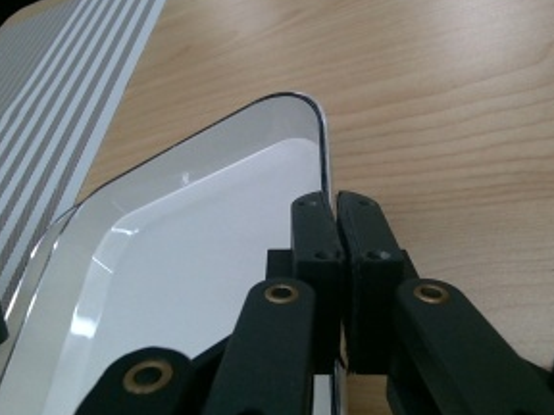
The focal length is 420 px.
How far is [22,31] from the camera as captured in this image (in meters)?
0.531

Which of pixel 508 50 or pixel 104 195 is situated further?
pixel 104 195

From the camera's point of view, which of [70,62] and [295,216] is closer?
[295,216]

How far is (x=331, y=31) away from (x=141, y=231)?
163 millimetres

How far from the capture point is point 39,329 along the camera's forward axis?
19.0cm

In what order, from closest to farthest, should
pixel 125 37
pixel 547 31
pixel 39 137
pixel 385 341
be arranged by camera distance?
pixel 385 341, pixel 547 31, pixel 39 137, pixel 125 37

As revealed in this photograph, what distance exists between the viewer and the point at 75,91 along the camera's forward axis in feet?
1.183

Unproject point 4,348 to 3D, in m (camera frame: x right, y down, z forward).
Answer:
(-0.114, 0.059, 0.180)

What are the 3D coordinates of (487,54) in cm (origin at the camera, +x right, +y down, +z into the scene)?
(10.0, -7.2, 19.1)

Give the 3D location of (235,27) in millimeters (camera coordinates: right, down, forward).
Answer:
(-30, -133, 307)

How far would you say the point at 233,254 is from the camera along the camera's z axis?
0.584 ft

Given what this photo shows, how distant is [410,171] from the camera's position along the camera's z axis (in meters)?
0.174

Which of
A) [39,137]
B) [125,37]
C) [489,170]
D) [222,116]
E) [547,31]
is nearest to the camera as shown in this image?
[489,170]

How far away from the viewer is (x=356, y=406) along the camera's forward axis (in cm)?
13.1

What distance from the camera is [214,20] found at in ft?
1.079

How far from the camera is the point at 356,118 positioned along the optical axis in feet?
0.668

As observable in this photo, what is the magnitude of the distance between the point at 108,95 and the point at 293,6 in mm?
157

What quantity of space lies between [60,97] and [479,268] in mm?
361

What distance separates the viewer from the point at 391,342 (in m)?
0.078

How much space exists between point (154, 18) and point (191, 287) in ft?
0.970

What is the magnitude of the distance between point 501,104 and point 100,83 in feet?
0.992

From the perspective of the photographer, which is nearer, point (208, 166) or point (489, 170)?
point (489, 170)

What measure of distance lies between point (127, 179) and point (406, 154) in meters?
0.139
